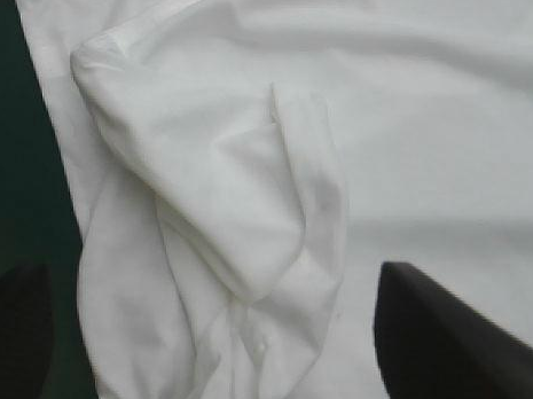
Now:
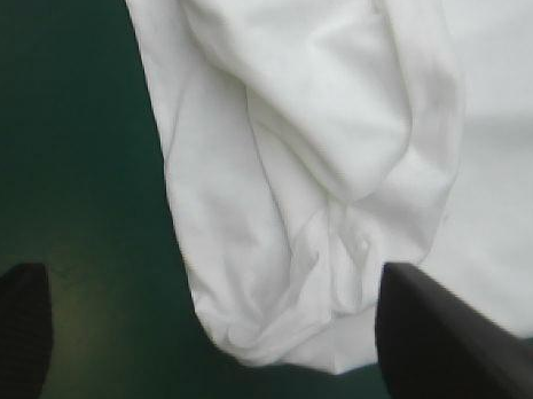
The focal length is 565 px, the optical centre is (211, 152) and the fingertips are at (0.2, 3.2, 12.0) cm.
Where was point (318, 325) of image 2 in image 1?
out of view
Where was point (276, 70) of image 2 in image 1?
[179, 175]
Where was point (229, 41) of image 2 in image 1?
[135, 147]
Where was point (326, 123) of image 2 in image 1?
[226, 225]
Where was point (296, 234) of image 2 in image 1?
[201, 334]
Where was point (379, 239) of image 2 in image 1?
[275, 340]
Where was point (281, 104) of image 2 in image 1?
[183, 208]
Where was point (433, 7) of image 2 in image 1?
[320, 119]
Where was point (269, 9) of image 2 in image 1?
[173, 117]
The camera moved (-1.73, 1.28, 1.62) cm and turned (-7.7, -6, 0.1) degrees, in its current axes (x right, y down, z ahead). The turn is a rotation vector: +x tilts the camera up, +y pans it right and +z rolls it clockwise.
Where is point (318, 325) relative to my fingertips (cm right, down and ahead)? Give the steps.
In image 1: out of view, so can't triangulate
Estimated depth ≈ 27.2 cm
Right of the camera = (x − centre x) × depth ÷ focal length = (318 − 211) × 27.2 ÷ 565 = 5.2 cm
Down from the camera = (y − centre y) × depth ÷ focal length = (325 − 152) × 27.2 ÷ 565 = 8.3 cm
From the fingertips = (right, down, depth) − fingertips = (5.2, 8.3, 27.2) − (0.2, 3.2, 12.0) = (5.0, 5.1, 15.2) cm
Between the fingers? no
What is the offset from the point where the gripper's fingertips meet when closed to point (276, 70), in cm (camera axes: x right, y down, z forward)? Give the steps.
In image 1: (179, 175)
Lens distortion: small
Corrected for the turn = (179, 175) rotated by (7.7, 6, -0.1) degrees = (238, 99)
Shift in x = 238 − 276 = -38 px
Pixels from centre = 238 − 211 = 27 px
Depth = (focal length × move right − pixels from centre × move ahead) ÷ shift = (565 × (-1.73) − 27 × 1.62) ÷ (-38) = (-977.45 − 43.74) ÷ (-38) = -1021.19 ÷ (-38) = 26.9 cm
Right of the camera = (x − centre x) × depth ÷ focal length = (276 − 211) × 26.9 ÷ 565 = 3.1 cm
Down from the camera = (y − centre y) × depth ÷ focal length = (70 − 152) × 26.9 ÷ 565 = -3.9 cm
From the fingertips = (right, down, depth) − fingertips = (3.1, -3.9, 26.9) − (0.2, 3.2, 12.0) = (2.9, -7.1, 14.9) cm
Between the fingers? no
